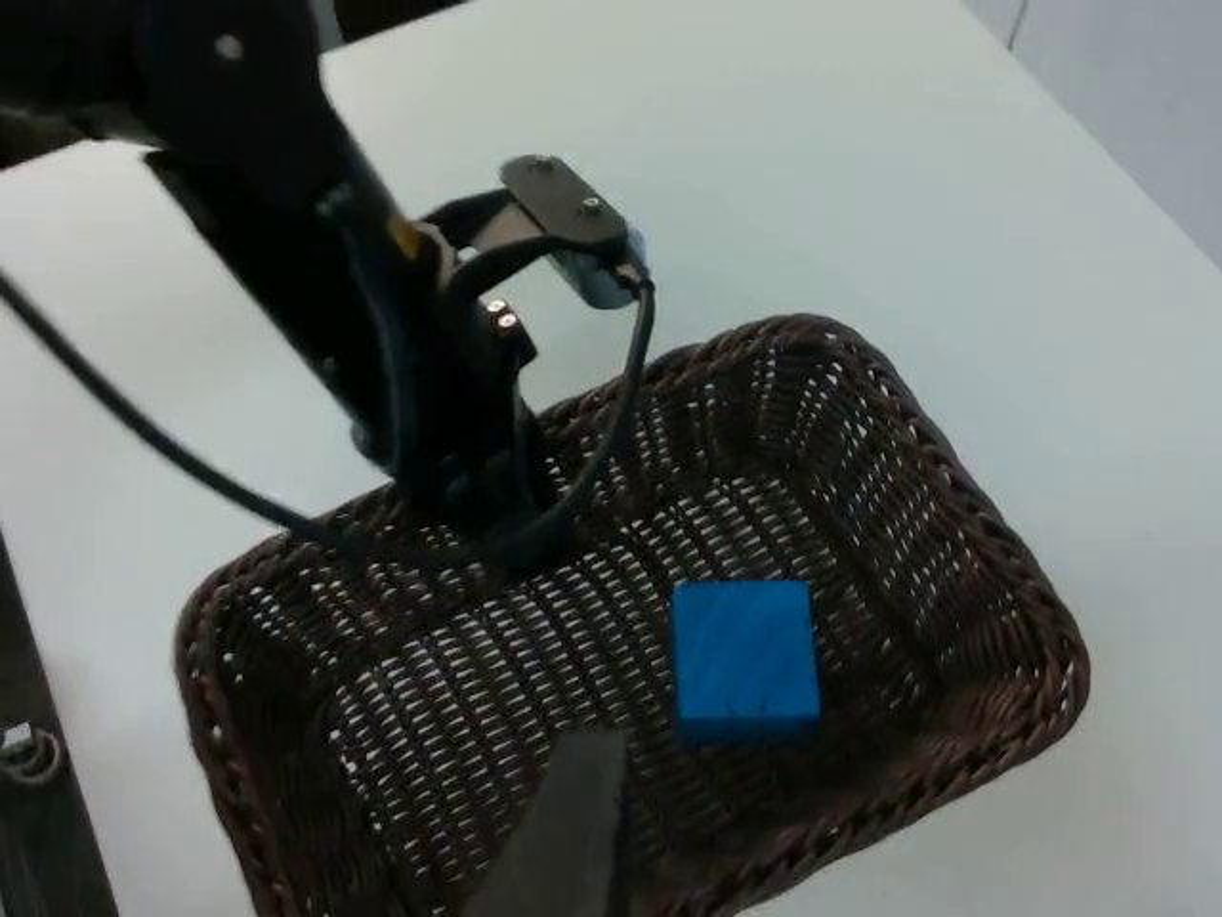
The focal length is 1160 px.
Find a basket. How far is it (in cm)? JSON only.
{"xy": [1041, 640], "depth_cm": 44.1}
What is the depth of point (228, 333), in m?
0.689
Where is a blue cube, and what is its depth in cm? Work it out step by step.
Position in the image: (745, 660)
Edges: (672, 664), (815, 657)
Span in pixels = √((815 - 672)² + (664 - 657)²) = 143 px
Real span ≈ 5.5 cm
Distance = focal length × real span / span in pixels = 1160 × 5.5 / 143 = 44.6 cm
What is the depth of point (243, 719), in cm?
46.4
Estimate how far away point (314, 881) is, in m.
0.435
